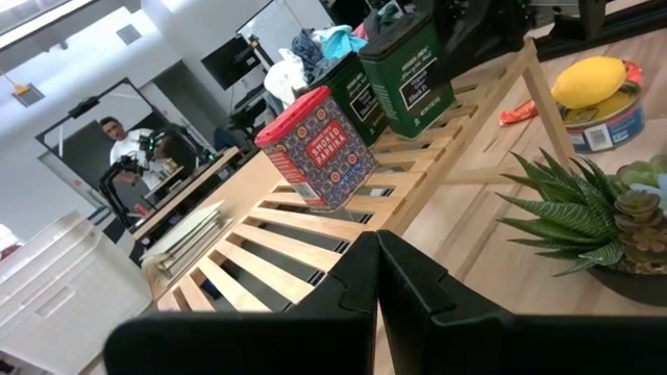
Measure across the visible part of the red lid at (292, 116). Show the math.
Real size ≈ 7.4 cm
Edges: (258, 146), (327, 86)
Size in the image = √((327 - 258)² + (146 - 86)²) = 91 px
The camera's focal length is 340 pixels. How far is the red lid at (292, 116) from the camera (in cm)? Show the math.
Distance from the camera = focal length · real size / size in the image = 340 · 7.4 / 91 = 27.6 cm
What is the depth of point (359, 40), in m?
1.36
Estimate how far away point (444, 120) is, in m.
0.29
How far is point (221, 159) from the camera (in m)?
3.17
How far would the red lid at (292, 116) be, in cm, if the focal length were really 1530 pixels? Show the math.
Distance from the camera = focal length · real size / size in the image = 1530 · 7.4 / 91 = 124.4 cm
